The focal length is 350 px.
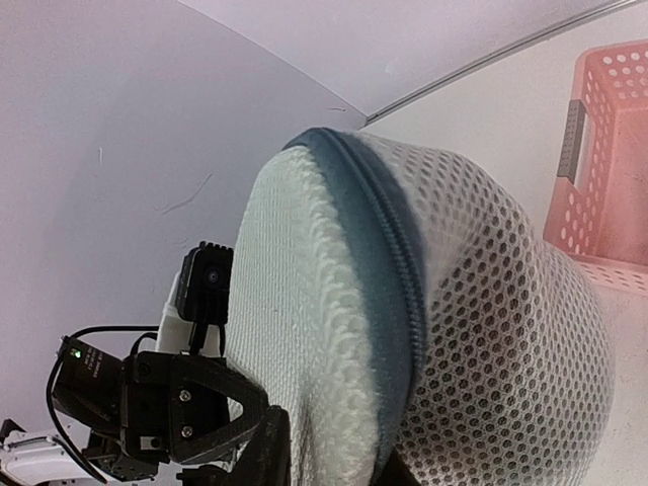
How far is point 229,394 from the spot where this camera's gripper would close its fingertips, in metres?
0.080

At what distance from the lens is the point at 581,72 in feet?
0.730

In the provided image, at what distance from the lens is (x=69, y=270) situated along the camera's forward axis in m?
0.483

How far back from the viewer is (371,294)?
77 mm

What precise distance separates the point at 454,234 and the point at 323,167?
0.132 ft

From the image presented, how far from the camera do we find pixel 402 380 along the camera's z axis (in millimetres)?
73

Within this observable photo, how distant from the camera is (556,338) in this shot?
0.309 feet

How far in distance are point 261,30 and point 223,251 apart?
0.607 m

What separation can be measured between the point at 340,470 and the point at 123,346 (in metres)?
0.577

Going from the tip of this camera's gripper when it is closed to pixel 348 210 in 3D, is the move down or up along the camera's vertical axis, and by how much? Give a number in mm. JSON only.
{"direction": "up", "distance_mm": 59}

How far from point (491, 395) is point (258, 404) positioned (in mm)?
100

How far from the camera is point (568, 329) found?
9.8 cm

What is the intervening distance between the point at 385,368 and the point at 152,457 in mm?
184

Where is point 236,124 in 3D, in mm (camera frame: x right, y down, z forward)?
(-159, -235, 644)

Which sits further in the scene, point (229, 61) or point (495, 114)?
point (229, 61)

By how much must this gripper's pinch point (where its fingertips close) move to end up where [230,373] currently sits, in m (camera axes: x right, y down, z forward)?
(-0.045, 0.015, 0.072)

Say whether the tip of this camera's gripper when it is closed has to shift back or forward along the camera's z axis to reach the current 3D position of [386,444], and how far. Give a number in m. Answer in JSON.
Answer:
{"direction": "back", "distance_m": 0.028}

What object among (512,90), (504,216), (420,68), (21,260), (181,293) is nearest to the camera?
(504,216)

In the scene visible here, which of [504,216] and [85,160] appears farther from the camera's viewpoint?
[85,160]

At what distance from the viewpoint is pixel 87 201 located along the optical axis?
1.652 feet

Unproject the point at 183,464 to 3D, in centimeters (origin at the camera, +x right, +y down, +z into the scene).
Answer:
(-7.6, 12.6, 16.1)

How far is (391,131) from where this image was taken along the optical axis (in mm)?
644

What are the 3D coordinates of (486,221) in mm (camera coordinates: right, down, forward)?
(50, -7, 94)

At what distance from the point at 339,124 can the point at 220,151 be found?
0.939 feet

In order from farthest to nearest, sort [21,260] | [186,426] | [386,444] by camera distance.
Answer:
[21,260] > [186,426] > [386,444]

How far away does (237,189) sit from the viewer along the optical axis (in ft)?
2.090

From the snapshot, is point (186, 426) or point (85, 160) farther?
point (85, 160)
